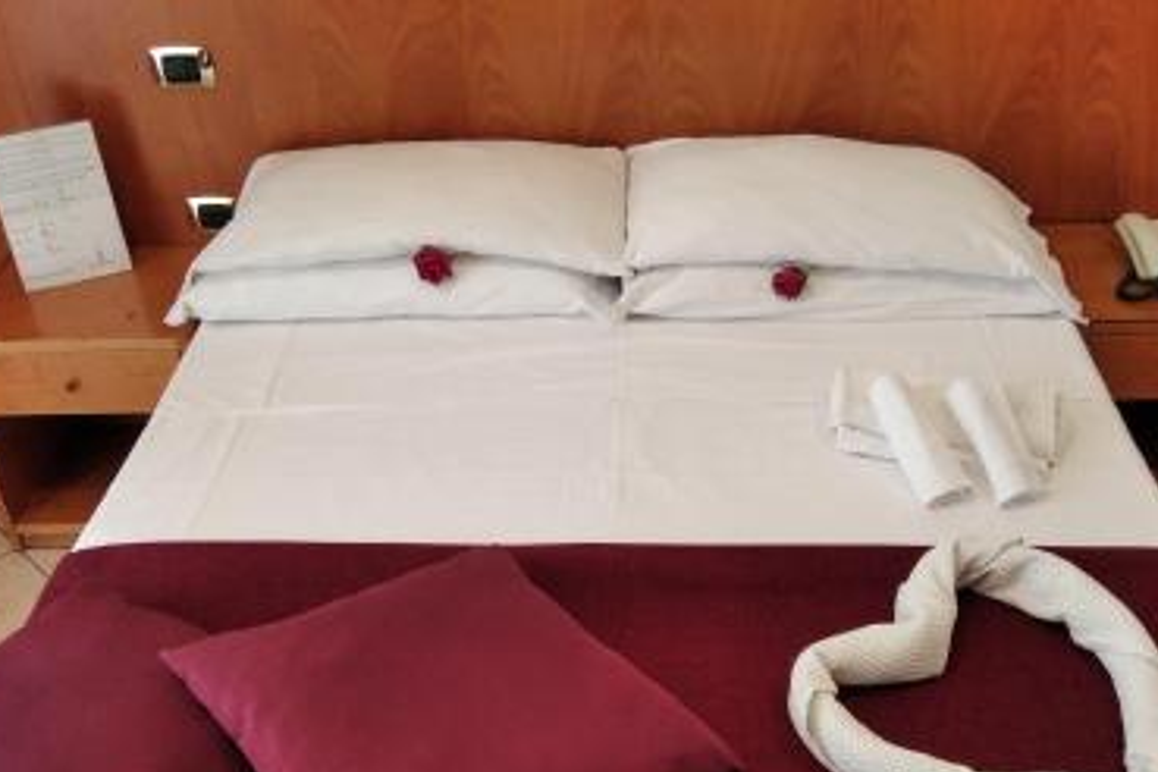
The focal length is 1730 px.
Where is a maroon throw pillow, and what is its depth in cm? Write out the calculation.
Pixel: (447, 745)
Edges: (164, 657), (729, 770)
Span in the image = sqrt((729 - 164)^2 + (770 - 657)^2) = 576 px
Physical span ≈ 65.7 cm
Distance = focal length * physical span / span in the image = 1730 * 65.7 / 576 = 197.3 cm
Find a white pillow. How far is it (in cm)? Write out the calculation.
Pixel: (393, 293)
Edges: (177, 299), (616, 290)
Span in the image = sqrt((616 - 177)^2 + (299 - 290)^2) = 439 px
Physical span ≈ 71.1 cm
Distance = focal length * physical span / span in the image = 1730 * 71.1 / 439 = 280.2 cm
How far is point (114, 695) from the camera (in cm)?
201.9
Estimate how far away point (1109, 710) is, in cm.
209.1
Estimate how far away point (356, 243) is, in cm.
275.6
